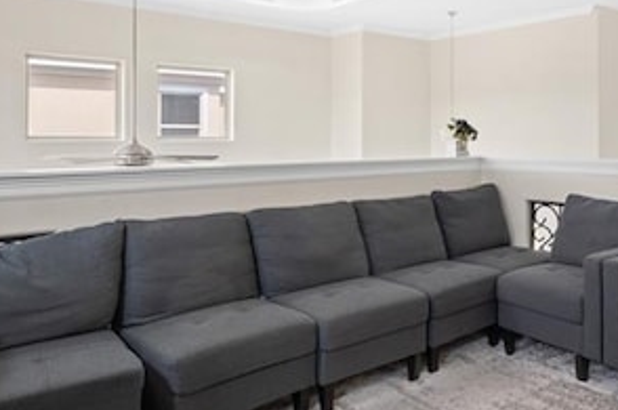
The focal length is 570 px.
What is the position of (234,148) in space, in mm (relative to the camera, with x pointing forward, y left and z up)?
(6696, 748, 647)

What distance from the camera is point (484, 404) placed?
2.81m

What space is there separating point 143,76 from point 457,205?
12.0 feet

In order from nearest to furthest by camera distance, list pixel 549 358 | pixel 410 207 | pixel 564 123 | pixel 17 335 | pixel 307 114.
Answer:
1. pixel 17 335
2. pixel 549 358
3. pixel 410 207
4. pixel 564 123
5. pixel 307 114

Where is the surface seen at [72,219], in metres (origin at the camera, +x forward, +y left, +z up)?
(3.25, 1.12, -0.06)

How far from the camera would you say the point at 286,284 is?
3.29 metres

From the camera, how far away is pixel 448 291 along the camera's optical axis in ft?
10.5

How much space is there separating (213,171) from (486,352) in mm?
1988

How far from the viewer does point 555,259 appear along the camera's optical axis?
11.6 feet

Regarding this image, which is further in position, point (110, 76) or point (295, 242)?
point (110, 76)

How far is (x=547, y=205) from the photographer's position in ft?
13.6

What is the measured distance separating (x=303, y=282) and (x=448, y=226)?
1.24m

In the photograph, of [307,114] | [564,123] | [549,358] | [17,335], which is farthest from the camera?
[307,114]

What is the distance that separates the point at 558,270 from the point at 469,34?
14.6ft

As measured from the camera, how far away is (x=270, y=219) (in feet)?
11.2

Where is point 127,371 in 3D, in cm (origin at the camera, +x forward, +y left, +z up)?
(244, 64, -62)

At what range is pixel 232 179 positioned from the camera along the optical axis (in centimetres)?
363

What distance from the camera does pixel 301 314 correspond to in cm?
290

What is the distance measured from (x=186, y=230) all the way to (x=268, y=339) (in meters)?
0.80

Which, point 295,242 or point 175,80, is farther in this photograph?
point 175,80

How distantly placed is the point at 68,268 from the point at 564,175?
3134mm

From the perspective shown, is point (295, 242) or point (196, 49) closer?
point (295, 242)

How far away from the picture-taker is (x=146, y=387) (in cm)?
272
